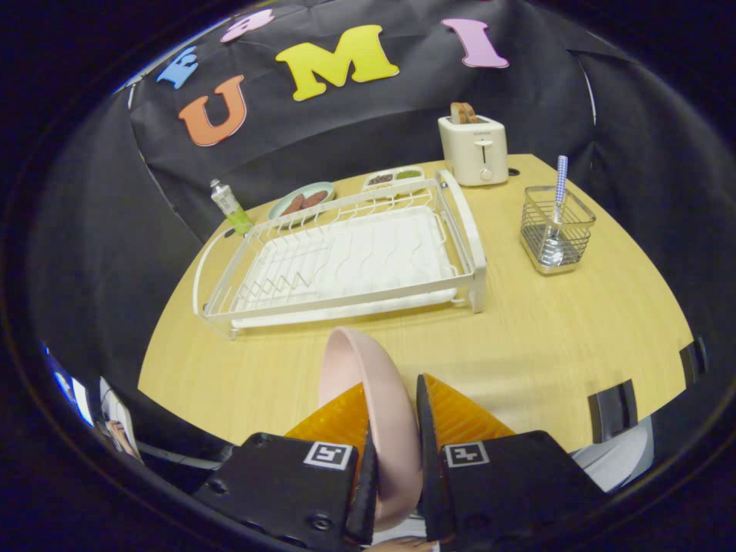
Question: At what distance from the camera does the dish rack near [347, 261] appear?
A: 87 cm B: 41 cm
Answer: B: 41 cm

Question: In this image, is the tabletop near [554, 337] over 50 cm away from the camera?
A: No B: Yes
Answer: A: No

Question: what is distance between the dish rack near [347, 261] and the spot at pixel [280, 354]
A: 11 cm B: 3 cm C: 20 cm D: 6 cm
Answer: C: 20 cm

